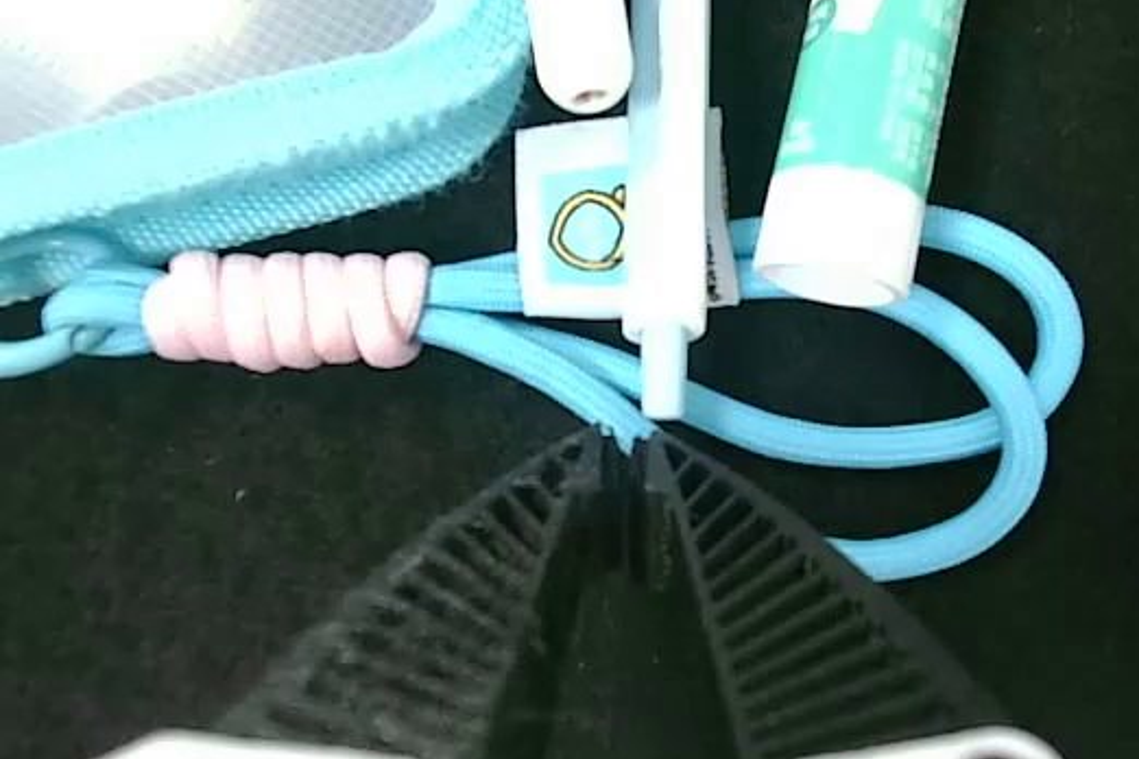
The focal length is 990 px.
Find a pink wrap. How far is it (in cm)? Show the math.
Location: (282, 312)
Endpoints: (145, 311), (422, 311)
Span in the image = 422 - 145 = 277 px
Physical span ≈ 3.5 cm
Distance from the camera = focal length · physical span / span in the image = 990 · 3.5 / 277 = 12.5 cm
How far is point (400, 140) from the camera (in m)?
0.130
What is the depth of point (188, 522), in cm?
14.0
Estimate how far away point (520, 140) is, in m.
0.139
